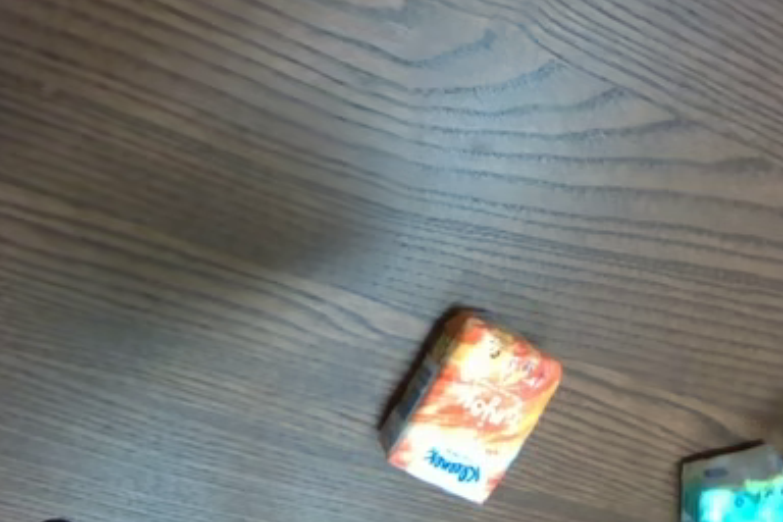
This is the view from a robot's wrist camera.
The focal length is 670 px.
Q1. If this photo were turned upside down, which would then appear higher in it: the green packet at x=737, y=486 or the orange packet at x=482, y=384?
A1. the green packet

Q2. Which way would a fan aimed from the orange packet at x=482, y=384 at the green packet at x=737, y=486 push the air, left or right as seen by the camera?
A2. right

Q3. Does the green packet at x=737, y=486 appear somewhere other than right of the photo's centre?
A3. no

